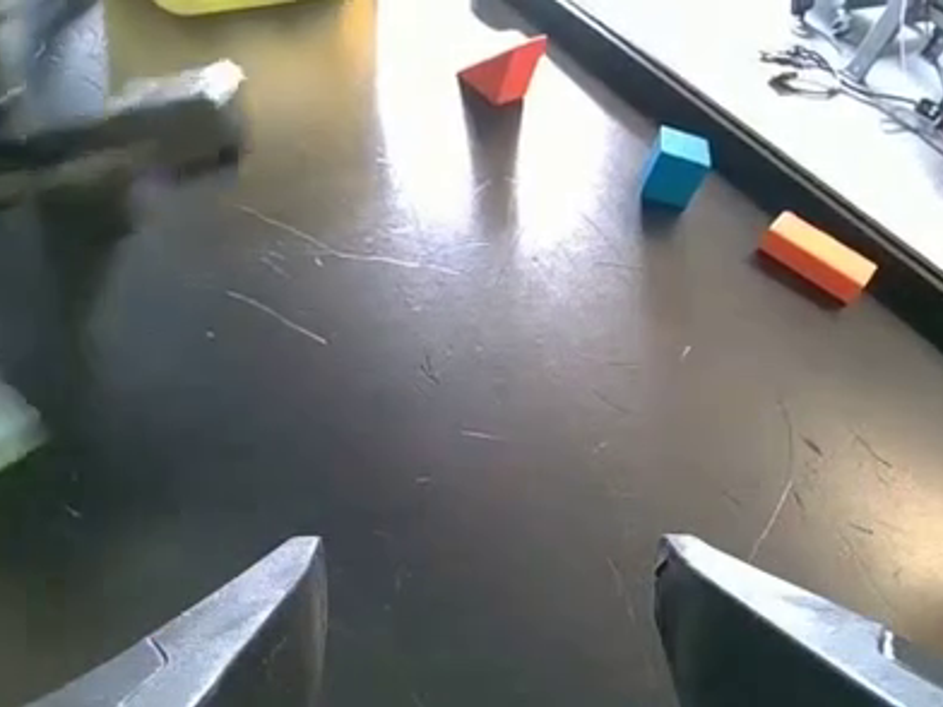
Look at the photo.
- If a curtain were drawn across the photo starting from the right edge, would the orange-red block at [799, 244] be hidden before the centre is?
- Yes
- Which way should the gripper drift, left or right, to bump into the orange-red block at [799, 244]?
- Right
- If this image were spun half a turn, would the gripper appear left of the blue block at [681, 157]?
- No
